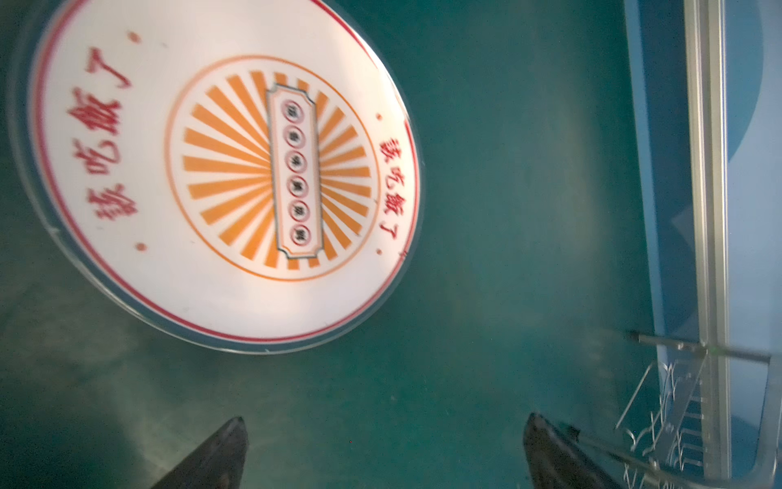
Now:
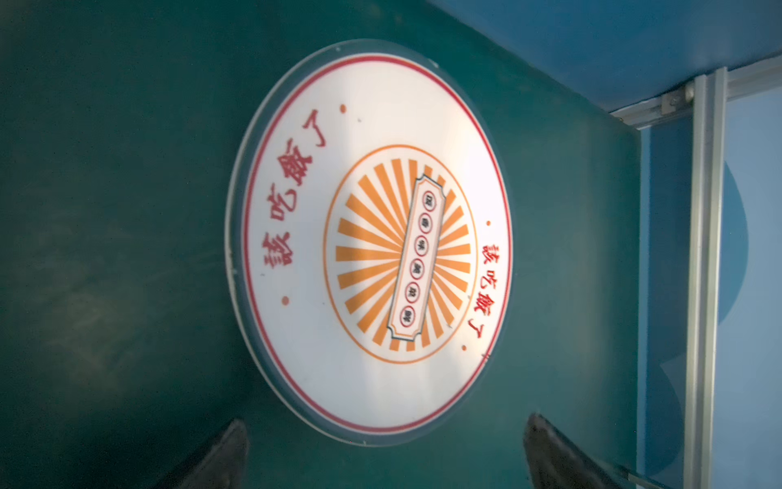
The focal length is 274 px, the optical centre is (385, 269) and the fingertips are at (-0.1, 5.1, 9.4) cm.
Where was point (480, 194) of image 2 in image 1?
[359, 87]
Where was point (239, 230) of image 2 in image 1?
[45, 190]
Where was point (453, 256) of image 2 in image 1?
[343, 164]
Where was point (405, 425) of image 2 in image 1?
[317, 330]
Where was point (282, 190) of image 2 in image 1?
[92, 144]
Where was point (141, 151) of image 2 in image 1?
out of view
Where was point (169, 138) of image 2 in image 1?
out of view
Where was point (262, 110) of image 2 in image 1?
[19, 66]
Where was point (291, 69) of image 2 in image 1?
[36, 10]
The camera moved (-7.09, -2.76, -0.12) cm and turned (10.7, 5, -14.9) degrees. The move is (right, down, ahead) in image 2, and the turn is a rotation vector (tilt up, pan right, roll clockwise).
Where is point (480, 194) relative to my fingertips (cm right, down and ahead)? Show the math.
Match in image 1: (359, 87)
Lens distortion: small
Without the rotation = (359, 87) rotated by (-10.7, -5, 14.9) degrees = (376, 149)
Shift in x = 376 - 480 = -104 px
Pixels from centre = 376 - 385 = -9 px
Depth = (focal length × move right - pixels from centre × move ahead) / shift = (274 × (-7.09) - (-9) × (-0.12)) / (-104) = (-1942.66 - 1.08) / (-104) = -1943.74 / (-104) = 18.7 cm
Right of the camera ≈ 6.5 cm
Down from the camera ≈ -4.8 cm
Offset = (right, down, depth) - fingertips = (6.5, -4.8, 18.7) - (-0.1, 5.1, 9.4) = (6.6, -9.9, 9.3) cm
Would the fingertips close on that exact spot? no
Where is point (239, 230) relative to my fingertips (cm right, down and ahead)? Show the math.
Match in image 1: (45, 190)
Lens distortion: small
Without the rotation = (45, 190) rotated by (-10.7, -5, 14.9) degrees = (33, 147)
Shift in x = 33 - 239 = -206 px
Pixels from centre = 33 - 385 = -352 px
Depth = (focal length × move right - pixels from centre × move ahead) / shift = (274 × (-7.09) - (-352) × (-0.12)) / (-206) = (-1942.66 - 42.24) / (-206) = -1984.9 / (-206) = 9.6 cm
Right of the camera = (x - centre x) × depth / focal length = (239 - 385) × 9.6 / 274 = -5.1 cm
Down from the camera = (y - centre y) × depth / focal length = (230 - 269) × 9.6 / 274 = -1.4 cm
Offset = (right, down, depth) - fingertips = (-5.1, -1.4, 9.6) - (-0.1, 5.1, 9.4) = (-5.0, -6.5, 0.2) cm
Would the fingertips close on that exact spot? no
